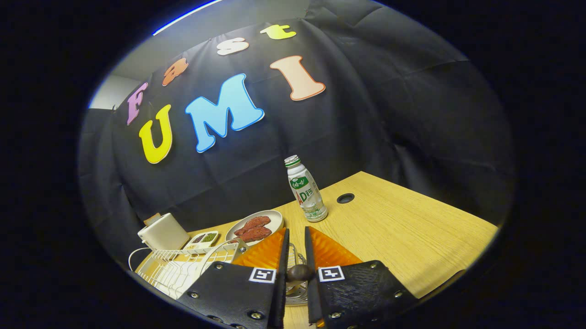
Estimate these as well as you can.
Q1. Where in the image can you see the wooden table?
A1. (412, 228)

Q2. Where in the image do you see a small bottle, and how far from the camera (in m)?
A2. (306, 189), 0.335 m

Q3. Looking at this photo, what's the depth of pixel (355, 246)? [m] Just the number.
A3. 0.227

